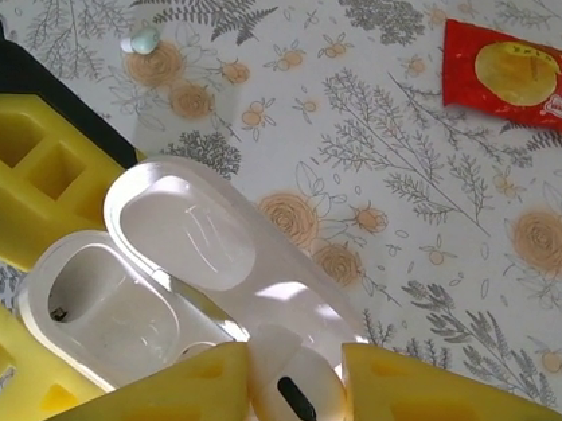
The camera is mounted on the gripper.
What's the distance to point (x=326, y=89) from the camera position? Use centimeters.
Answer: 37.3 centimeters
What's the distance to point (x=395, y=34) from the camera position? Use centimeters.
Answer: 40.0 centimeters
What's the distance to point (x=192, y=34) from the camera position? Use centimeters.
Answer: 37.8 centimeters
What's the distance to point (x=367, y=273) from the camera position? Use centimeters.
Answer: 32.5 centimeters
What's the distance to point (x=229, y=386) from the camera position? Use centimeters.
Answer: 7.6 centimeters
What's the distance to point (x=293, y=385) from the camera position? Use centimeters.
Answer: 8.7 centimeters
